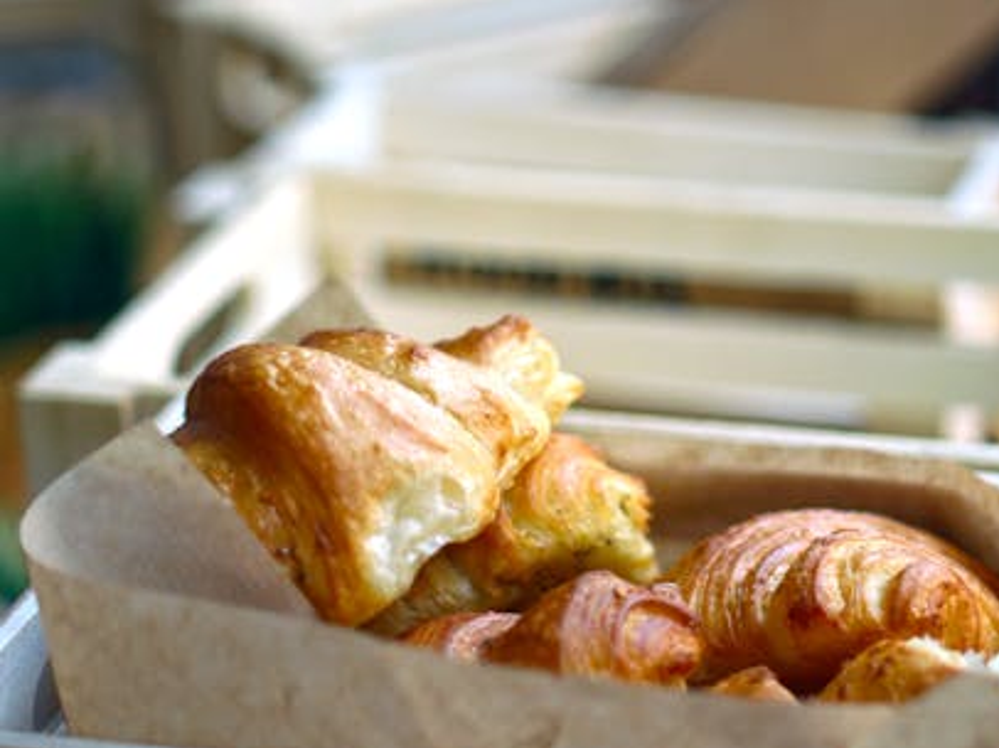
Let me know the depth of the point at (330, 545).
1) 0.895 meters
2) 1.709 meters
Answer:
1
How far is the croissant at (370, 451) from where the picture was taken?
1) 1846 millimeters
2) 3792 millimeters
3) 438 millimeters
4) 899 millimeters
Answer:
4
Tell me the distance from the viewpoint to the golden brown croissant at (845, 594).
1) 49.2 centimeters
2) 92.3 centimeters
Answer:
2
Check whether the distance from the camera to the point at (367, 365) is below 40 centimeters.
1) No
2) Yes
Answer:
1
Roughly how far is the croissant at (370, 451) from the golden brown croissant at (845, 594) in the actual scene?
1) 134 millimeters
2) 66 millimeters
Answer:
1
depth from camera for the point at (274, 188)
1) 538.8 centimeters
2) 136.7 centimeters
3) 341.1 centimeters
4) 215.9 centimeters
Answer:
2
